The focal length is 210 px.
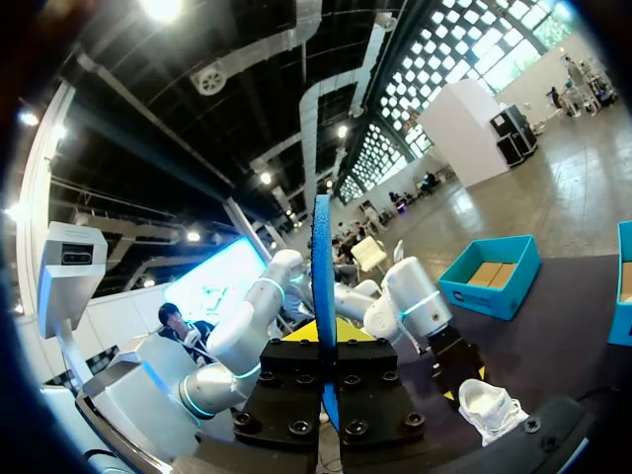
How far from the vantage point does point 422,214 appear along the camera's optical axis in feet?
19.783

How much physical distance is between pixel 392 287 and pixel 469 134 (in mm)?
5728

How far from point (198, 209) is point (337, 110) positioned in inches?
234.09

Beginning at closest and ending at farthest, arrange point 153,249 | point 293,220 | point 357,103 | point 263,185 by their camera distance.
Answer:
point 153,249
point 357,103
point 263,185
point 293,220

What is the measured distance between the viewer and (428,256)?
139.20 inches

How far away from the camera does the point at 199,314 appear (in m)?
1.527

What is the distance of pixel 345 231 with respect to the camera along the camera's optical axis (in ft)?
26.187

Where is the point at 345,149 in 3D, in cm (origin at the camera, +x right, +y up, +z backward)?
(62.7, 387.8, -803.3)

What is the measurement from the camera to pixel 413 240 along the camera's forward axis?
4844mm

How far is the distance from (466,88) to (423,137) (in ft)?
9.581

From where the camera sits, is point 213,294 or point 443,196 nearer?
point 213,294

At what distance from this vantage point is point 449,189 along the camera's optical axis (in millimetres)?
6152

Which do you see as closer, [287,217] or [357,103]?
[357,103]

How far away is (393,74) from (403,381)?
316.98 inches

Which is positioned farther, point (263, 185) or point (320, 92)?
point (263, 185)

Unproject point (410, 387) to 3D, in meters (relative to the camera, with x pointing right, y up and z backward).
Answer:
(0.273, -0.493, -0.545)

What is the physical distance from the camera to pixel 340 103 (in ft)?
19.738

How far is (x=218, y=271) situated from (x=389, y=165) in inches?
297.03

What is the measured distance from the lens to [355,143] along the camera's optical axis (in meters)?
7.966

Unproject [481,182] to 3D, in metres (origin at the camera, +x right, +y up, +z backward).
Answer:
(4.273, 1.715, -4.557)

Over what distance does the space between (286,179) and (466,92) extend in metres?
6.963

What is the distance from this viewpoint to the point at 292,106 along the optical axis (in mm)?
5421

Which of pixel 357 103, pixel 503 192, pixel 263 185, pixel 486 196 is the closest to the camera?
pixel 503 192
